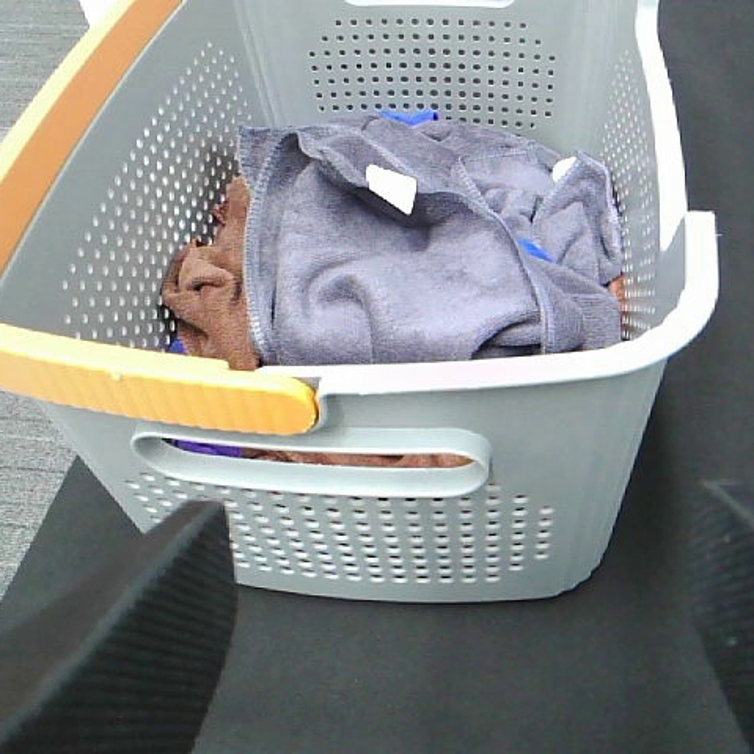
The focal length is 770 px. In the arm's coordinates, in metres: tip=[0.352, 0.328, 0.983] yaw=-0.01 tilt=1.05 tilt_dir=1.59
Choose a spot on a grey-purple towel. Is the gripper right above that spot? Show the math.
Grey-purple towel: pixel (410, 259)
Where the gripper would land: below the image
Offset right in the image ≈ -0.028 m
Offset up in the image ≈ 0.254 m
Image right, in the arm's axes = (cos(yaw), sin(yaw)) = (cos(-0.01), sin(-0.01)) = (1.000, -0.010)
Image up, in the arm's axes = (-sin(yaw), cos(yaw)) = (0.010, 1.000)
Move = offset right × image right + offset up × image up = -0.028 × (1.000, -0.010) + 0.254 × (0.010, 1.000) = (-0.025, 0.254) m
Target = tip + move = (0.352, 0.328) + (-0.025, 0.254) = (0.327, 0.582) m
Length of the move = √((-0.025)² + 0.254²) = 0.255 m
Lined up (within 0.02 m)? 0.255 ≥ 0.02, so no
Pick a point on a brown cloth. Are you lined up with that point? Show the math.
Brown cloth: pixel (206, 289)
Where the gripper would land: below the image
Offset right in the image ≈ -0.133 m
Offset up in the image ≈ 0.228 m
Image right, in the arm's axes = (cos(yaw), sin(yaw)) = (cos(-0.01), sin(-0.01)) = (1.000, -0.010)
Image up, in the arm's axes = (-sin(yaw), cos(yaw)) = (0.010, 1.000)
Move = offset right × image right + offset up × image up = -0.133 × (1.000, -0.010) + 0.228 × (0.010, 1.000) = (-0.131, 0.229) m
Target = tip + move = (0.352, 0.328) + (-0.131, 0.229) = (0.221, 0.557) m
Length of the move = √((-0.131)² + 0.229²) = 0.264 m
Lined up (within 0.02 m)? 0.264 ≥ 0.02, so no
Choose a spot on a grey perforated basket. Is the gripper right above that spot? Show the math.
Grey perforated basket: pixel (426, 520)
Where the gripper would land: below the image
Offset right in the image ≈ -0.014 m
Offset up in the image ≈ 0.084 m
Image right, in the arm's axes = (cos(yaw), sin(yaw)) = (cos(-0.01), sin(-0.01)) = (1.000, -0.010)
Image up, in the arm's axes = (-sin(yaw), cos(yaw)) = (0.010, 1.000)
Move = offset right × image right + offset up × image up = -0.014 × (1.000, -0.010) + 0.084 × (0.010, 1.000) = (-0.013, 0.084) m
Target = tip + move = (0.352, 0.328) + (-0.013, 0.084) = (0.339, 0.412) m
Length of the move = √((-0.013)² + 0.084²) = 0.085 m
Lined up (within 0.02 m)? 0.085 ≥ 0.02, so no
